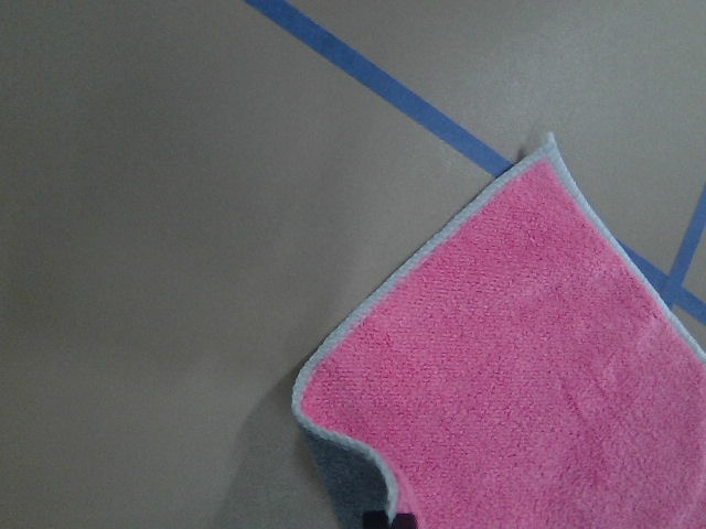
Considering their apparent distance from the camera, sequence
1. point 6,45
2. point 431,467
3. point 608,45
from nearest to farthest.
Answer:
point 6,45 → point 431,467 → point 608,45

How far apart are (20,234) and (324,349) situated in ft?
0.387

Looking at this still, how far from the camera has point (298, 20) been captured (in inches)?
8.11

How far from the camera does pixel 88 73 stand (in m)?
0.184

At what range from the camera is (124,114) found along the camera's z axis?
18.8 cm

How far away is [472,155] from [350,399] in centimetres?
11.9

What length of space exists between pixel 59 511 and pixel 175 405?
5.3 centimetres

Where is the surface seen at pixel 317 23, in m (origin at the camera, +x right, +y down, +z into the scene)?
(-0.015, -0.099, 0.208)

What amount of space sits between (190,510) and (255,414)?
4.2 centimetres

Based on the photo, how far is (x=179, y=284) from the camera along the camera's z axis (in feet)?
0.633

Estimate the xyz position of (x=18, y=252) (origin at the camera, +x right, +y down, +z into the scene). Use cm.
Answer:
(-11.7, -0.5, 17.8)

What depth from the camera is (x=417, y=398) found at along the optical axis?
0.216 m

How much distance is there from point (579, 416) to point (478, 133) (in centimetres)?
14.0

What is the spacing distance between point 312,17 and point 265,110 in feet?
0.145

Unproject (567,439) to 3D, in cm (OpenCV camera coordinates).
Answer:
(10.0, 8.0, 23.8)

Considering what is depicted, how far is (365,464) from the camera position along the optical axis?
178 millimetres

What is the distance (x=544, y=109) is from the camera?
23.8 cm

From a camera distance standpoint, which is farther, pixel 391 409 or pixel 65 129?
pixel 391 409

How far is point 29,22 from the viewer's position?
7.05 inches

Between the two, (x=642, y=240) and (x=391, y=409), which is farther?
(x=642, y=240)

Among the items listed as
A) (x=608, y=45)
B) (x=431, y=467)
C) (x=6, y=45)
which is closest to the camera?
(x=6, y=45)

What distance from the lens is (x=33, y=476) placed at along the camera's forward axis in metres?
0.179
